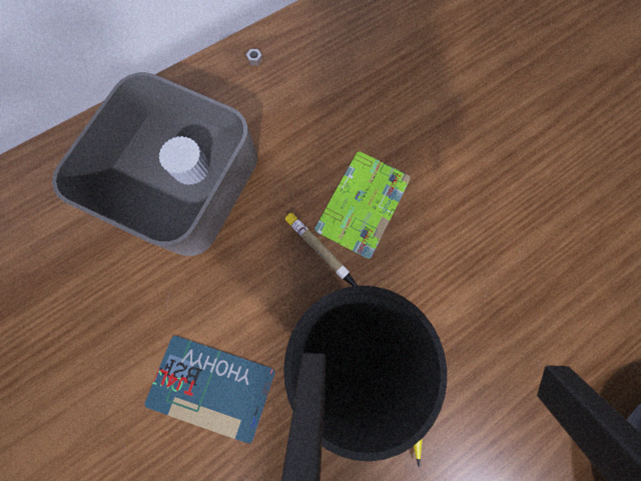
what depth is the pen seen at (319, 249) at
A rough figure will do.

0.24 m

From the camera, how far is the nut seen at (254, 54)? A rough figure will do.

0.29 m

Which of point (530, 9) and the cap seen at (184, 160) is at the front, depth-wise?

the cap seen at (184, 160)

